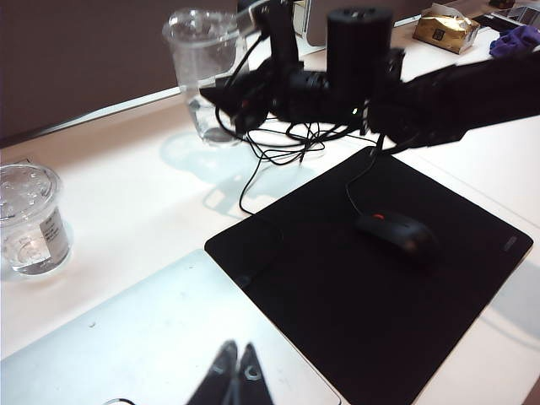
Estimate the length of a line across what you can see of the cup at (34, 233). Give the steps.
Physical span ≈ 12.2 cm
Edge pixels: (29, 163), (37, 273)
Span in pixels = √((37 - 29)² + (273 - 163)²) = 110 px
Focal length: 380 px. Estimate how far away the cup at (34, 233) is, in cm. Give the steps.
Distance = focal length · physical span / span in pixels = 380 · 12.2 / 110 = 42.1 cm
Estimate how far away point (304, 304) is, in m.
0.434
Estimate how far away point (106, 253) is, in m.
0.468
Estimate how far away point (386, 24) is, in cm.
34.2
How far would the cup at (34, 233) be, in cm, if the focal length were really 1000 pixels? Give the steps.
Distance = focal length · physical span / span in pixels = 1000 · 12.2 / 110 = 110.9 cm
